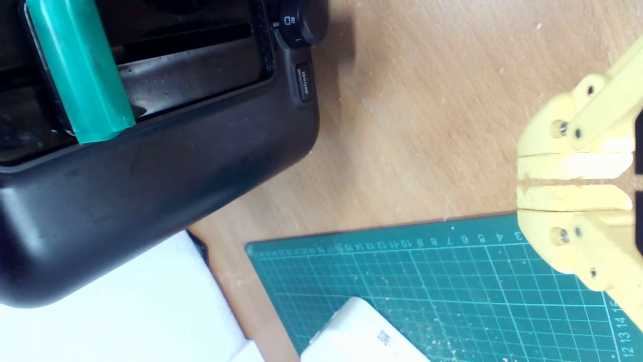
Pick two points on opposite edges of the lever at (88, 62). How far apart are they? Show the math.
Real span ≈ 2.9 cm
Edges: (49, 76), (112, 54)
Span in the image = √((112 − 49)² + (76 − 54)²) = 67 px
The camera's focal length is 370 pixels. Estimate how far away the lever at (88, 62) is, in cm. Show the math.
Distance = focal length × real span ÷ span in the image = 370 × 2.9 ÷ 67 = 16.0 cm
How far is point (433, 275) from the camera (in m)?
0.366
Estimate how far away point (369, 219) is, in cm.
39.0
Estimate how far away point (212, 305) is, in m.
0.644
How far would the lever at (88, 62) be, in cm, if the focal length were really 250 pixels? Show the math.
Distance = focal length × real span ÷ span in the image = 250 × 2.9 ÷ 67 = 10.8 cm
